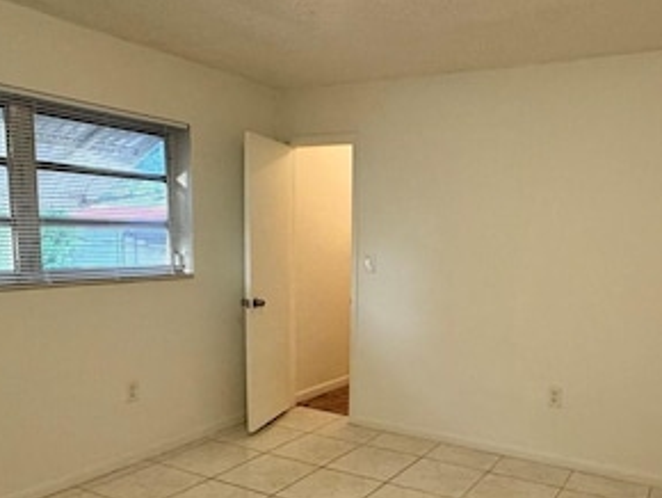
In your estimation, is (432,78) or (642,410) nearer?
(642,410)

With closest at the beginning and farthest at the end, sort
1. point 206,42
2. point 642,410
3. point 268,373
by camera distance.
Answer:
1. point 642,410
2. point 206,42
3. point 268,373

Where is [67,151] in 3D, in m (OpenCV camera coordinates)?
(-1.33, -0.48, 3.29)

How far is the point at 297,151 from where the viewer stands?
15.1 feet

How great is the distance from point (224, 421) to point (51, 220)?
1736 mm

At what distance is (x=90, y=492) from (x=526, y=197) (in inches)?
116

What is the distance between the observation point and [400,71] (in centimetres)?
364

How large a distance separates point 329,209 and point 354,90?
4.15 ft

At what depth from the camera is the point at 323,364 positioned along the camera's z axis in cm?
496

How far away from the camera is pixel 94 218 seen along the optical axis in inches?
134

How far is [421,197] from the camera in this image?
146 inches

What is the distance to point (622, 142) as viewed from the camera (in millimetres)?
2928

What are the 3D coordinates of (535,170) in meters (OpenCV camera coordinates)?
(1.26, -0.46, 3.23)

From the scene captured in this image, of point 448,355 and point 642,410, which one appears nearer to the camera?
point 642,410

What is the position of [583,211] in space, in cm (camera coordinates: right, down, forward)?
(149, -21, 306)

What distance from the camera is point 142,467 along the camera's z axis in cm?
339

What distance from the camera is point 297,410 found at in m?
4.45

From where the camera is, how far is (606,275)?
2975 mm

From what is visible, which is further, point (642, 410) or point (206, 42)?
point (206, 42)

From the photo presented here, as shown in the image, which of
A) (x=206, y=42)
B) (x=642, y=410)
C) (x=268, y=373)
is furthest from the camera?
(x=268, y=373)

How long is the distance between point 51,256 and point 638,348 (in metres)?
3.22

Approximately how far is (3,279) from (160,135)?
125 centimetres

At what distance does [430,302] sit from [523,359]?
74 centimetres
